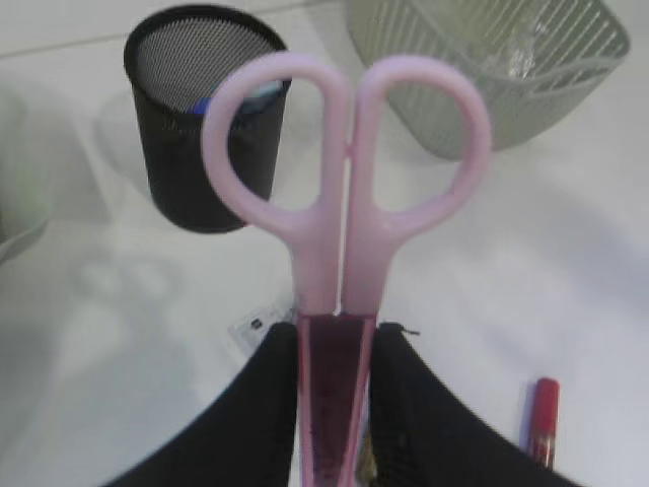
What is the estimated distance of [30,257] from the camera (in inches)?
11.46

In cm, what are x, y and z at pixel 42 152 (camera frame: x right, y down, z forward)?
(-18.5, -4.9, 32.9)

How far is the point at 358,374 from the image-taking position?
4.52 inches

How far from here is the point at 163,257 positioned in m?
0.30

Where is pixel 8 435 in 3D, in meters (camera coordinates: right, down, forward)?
(-0.153, 0.101, 0.242)

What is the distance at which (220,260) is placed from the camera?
0.31 m

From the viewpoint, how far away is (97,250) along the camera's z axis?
11.82 inches

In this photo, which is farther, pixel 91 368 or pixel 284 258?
pixel 284 258

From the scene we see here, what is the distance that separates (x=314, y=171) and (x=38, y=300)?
0.19m

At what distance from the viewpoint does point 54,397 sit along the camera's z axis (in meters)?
0.25

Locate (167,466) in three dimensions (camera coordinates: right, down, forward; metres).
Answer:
(-0.021, 0.031, 0.066)

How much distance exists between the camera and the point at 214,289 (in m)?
0.30

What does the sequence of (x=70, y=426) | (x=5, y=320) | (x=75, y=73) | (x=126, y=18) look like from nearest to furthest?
1. (x=70, y=426)
2. (x=5, y=320)
3. (x=75, y=73)
4. (x=126, y=18)

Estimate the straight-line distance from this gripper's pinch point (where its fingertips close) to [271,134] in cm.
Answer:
17.7

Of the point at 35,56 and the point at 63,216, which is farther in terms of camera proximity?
the point at 35,56

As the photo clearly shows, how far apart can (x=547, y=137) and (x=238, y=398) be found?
40.9cm

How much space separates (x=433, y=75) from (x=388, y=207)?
265mm

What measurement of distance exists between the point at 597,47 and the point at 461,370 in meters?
0.27

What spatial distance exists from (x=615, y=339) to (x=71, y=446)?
1.074 ft

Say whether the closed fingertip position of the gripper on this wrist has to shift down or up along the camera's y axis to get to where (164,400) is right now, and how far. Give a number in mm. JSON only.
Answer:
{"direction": "down", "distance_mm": 59}

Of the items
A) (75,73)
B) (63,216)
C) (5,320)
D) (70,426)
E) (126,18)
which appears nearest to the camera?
(70,426)

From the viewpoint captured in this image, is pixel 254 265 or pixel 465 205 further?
pixel 465 205

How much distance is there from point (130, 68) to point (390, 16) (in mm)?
195

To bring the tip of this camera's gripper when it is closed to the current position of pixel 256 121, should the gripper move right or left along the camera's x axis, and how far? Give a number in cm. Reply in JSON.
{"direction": "left", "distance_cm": 3.7}

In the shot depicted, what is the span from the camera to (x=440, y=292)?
326 mm

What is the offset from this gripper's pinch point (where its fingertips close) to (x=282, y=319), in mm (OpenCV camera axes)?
(-28, 23, 177)

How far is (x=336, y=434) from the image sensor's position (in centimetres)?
12.3
